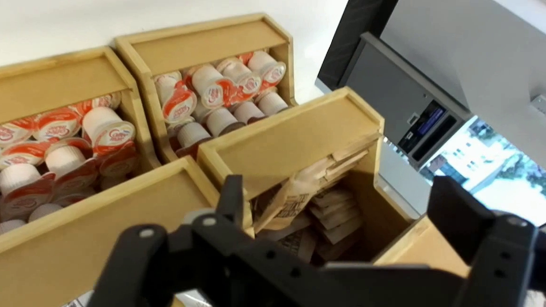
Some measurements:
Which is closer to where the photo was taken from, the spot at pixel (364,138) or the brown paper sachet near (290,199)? the brown paper sachet near (290,199)
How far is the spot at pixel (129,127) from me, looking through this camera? about 278 millimetres
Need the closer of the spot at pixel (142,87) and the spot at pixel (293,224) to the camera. the spot at pixel (142,87)
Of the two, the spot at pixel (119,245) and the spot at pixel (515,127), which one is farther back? the spot at pixel (515,127)
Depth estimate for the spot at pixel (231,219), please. about 126 millimetres
